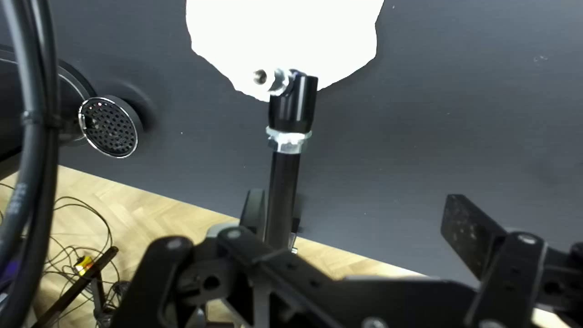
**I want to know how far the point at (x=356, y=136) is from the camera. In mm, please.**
431mm.

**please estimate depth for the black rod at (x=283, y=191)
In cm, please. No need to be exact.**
23cm.

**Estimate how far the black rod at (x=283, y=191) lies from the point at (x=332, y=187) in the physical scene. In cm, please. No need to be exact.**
25cm.

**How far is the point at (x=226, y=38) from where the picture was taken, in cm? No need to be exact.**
40cm.

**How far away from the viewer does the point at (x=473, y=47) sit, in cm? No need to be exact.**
36cm.

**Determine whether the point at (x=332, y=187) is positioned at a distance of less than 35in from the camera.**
Yep.

